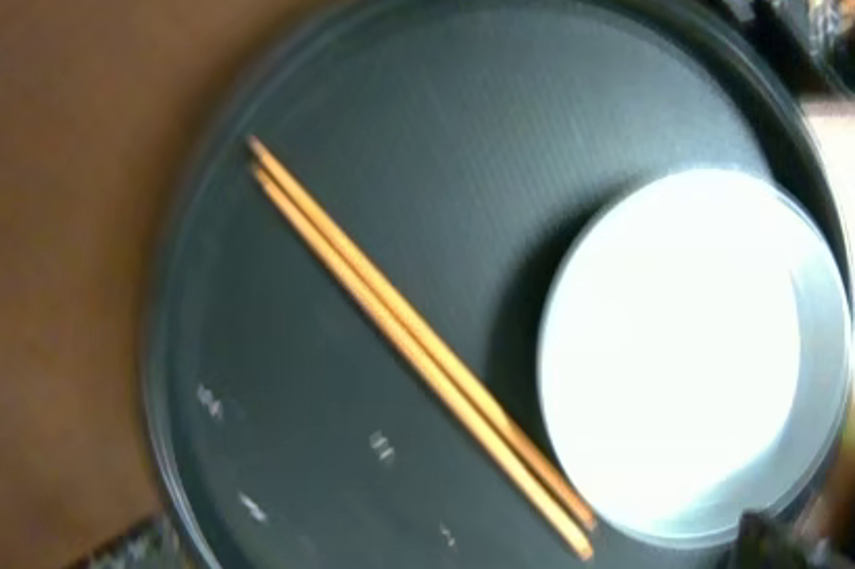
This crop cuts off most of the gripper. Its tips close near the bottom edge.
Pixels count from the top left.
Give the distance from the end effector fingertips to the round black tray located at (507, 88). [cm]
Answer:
Roughly 28.2 centimetres
